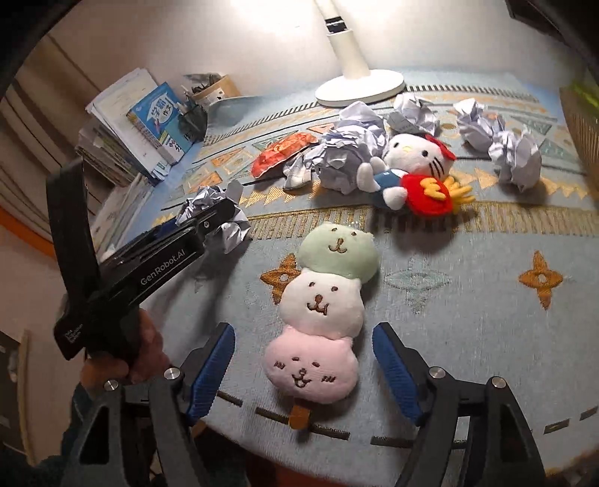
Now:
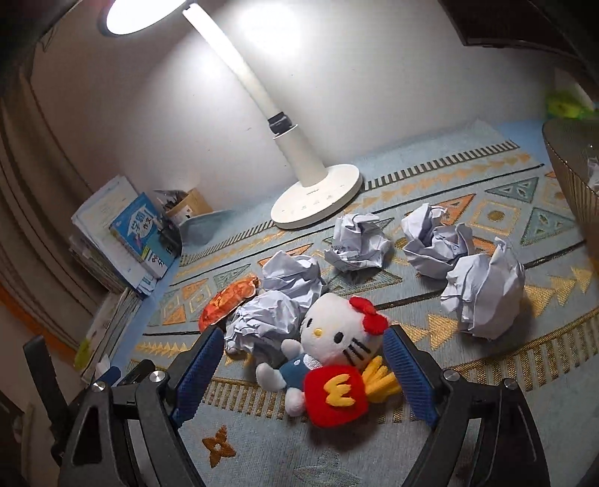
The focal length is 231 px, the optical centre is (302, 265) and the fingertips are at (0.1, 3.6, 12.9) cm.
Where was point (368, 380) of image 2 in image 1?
[449, 188]
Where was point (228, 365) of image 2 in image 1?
[289, 202]
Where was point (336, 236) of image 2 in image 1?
[398, 106]
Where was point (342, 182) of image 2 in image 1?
[387, 81]
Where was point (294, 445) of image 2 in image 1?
[381, 253]
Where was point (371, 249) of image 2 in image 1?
[427, 120]
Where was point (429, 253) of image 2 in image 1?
[477, 126]
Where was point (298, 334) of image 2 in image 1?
[381, 157]
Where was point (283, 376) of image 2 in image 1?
[377, 181]
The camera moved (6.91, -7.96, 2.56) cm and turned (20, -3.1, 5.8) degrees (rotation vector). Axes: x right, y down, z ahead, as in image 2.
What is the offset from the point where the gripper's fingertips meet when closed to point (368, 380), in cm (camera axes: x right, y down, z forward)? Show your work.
Match in image 1: (449, 188)
Lens distortion: too large to triangulate
Depth ≈ 11.0 cm
Right of the camera ≈ 3.6 cm
Down from the camera ≈ 6.2 cm
From the fingertips = (right, down, depth) - fingertips = (3.6, 6.2, 11.0) - (0.1, 3.6, 12.9) = (3.5, 2.6, -1.9) cm
Would closing now pinch that exact spot? no
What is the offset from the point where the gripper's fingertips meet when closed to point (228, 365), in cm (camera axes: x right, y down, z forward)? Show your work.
Match in image 1: (289, 202)
Lens distortion: too large to triangulate
Depth ≈ 20.1 cm
Right of the camera ≈ -7.1 cm
Down from the camera ≈ 9.7 cm
From the fingertips = (right, down, depth) - fingertips = (-7.1, 9.7, 20.1) - (0.1, 3.6, 12.9) = (-7.2, 6.1, 7.2) cm
Would closing now pinch that exact spot? no
